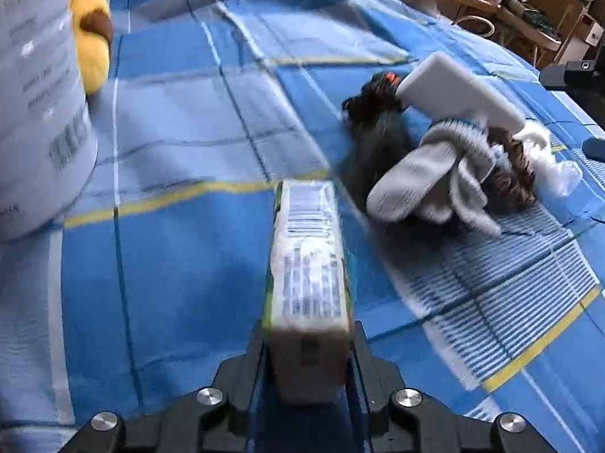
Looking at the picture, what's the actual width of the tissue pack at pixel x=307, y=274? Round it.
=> 2 centimeters
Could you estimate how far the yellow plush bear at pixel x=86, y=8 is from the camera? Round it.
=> 18 centimeters
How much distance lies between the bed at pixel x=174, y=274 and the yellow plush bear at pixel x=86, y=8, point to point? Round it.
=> 23 centimeters
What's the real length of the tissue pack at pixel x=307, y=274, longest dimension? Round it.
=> 8 centimeters
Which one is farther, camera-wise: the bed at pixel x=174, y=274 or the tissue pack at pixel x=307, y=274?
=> The bed
